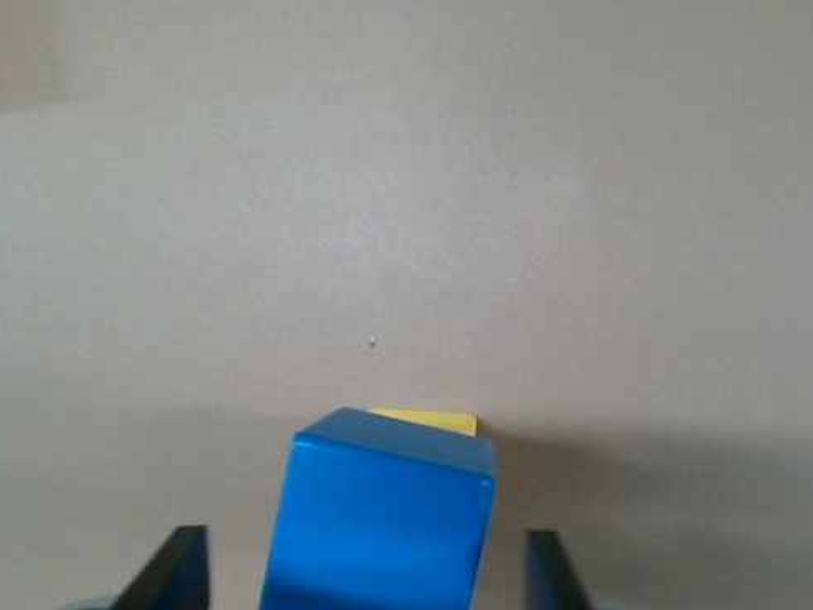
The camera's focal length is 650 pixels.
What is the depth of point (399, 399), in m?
0.298
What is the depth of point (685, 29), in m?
0.284
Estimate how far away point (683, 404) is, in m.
0.285
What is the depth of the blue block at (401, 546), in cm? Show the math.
Actual span ≈ 5.5 cm
Opposite edges: (276, 519), (478, 563)
Span in the image = √((478 - 276)² + (563 - 519)²) = 207 px
Distance from the camera = focal length · actual span / span in the image = 650 · 5.5 / 207 = 17.3 cm
